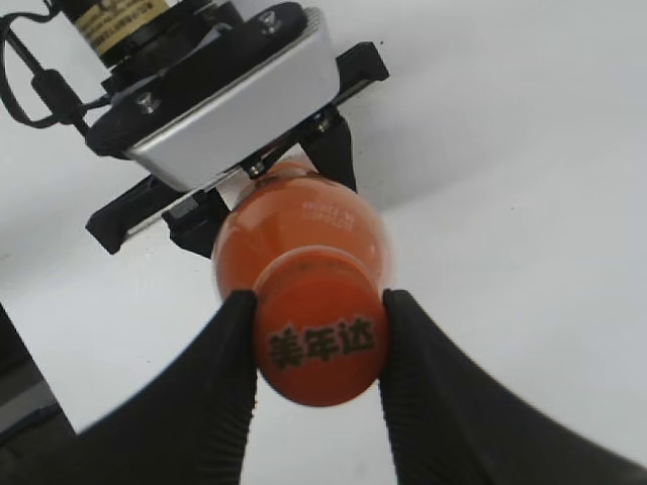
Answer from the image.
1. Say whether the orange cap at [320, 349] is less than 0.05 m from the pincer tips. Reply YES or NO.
YES
